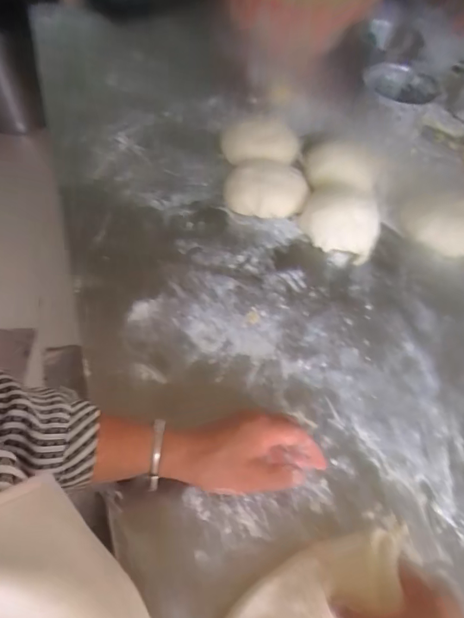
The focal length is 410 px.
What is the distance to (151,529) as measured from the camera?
41.6 centimetres

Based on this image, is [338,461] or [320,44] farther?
[320,44]

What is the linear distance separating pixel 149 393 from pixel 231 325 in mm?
143

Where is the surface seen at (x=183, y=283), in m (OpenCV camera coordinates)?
(-0.069, -0.037, 0.589)

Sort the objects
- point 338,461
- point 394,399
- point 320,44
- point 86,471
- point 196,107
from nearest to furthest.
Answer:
point 86,471, point 338,461, point 394,399, point 196,107, point 320,44

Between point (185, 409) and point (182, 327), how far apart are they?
0.116 metres

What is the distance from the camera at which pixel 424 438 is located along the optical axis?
0.487 meters

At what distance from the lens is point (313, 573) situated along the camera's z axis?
0.385 m

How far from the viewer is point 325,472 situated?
458mm

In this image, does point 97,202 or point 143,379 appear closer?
point 143,379

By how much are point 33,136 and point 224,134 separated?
1.769 m

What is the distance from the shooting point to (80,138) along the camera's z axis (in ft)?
2.537

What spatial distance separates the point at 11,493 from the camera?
220 mm

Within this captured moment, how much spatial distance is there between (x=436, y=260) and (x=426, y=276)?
39mm

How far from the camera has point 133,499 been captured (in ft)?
1.403

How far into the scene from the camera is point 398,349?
1.813 ft

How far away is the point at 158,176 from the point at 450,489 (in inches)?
25.51

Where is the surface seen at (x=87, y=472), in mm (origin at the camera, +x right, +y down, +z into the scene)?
(-126, 143, 357)

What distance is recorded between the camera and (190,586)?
38.1 centimetres

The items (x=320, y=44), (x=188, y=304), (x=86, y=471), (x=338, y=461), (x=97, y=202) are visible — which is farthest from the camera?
(x=320, y=44)

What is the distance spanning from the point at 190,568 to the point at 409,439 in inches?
11.15

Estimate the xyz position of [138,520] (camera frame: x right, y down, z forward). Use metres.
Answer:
(-0.096, 0.218, 0.420)

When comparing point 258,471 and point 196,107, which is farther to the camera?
point 196,107
